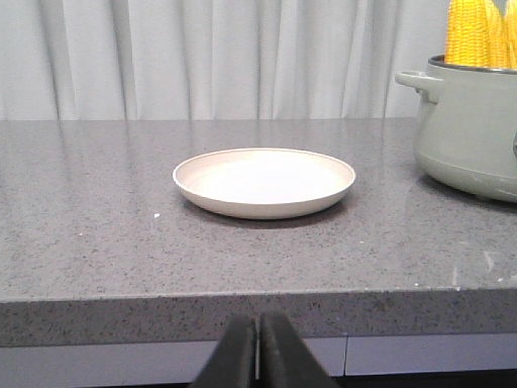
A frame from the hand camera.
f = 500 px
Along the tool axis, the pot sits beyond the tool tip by 36.2 cm.
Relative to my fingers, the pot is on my right.
